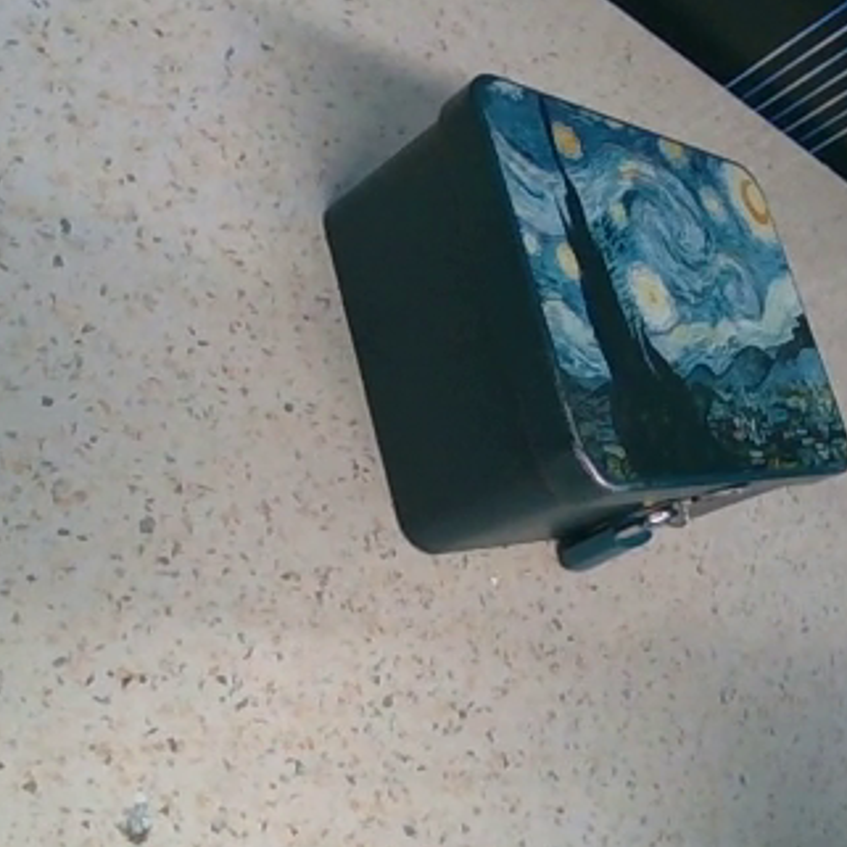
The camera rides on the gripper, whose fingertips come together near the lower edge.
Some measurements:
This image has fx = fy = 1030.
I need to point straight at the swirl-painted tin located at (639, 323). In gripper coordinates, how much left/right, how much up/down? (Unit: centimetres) 5.9 cm right, 3.3 cm down
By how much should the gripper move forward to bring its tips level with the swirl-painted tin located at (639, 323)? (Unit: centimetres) ~22.7 cm
